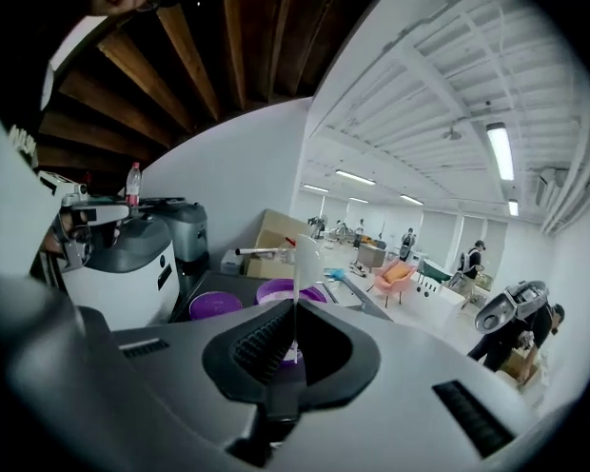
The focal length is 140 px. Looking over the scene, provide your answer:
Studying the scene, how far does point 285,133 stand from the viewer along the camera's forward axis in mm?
1318

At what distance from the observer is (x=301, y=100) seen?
1244 mm

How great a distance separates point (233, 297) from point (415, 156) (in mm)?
3190

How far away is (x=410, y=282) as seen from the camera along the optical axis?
2.350 m

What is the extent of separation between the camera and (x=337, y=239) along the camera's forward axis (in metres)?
5.916

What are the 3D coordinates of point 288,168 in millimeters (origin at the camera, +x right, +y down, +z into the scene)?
(-67, -711, 1436)

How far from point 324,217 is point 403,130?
450.1cm

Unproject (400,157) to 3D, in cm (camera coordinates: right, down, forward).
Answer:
(198.9, -147.4, 214.0)

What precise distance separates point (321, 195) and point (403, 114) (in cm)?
478.2

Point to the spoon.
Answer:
(304, 254)

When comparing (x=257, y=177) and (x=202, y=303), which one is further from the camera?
(x=257, y=177)

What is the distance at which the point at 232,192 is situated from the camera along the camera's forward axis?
135.5 cm

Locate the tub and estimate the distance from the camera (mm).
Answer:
[277,290], 364 mm

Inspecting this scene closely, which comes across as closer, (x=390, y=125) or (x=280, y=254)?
(x=280, y=254)

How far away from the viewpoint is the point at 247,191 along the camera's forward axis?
4.564 ft

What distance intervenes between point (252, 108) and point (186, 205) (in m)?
1.099

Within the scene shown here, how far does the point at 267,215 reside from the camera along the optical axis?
144.4 centimetres

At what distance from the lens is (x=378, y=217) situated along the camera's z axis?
17.191ft

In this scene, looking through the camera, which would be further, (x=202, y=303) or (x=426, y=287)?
(x=426, y=287)
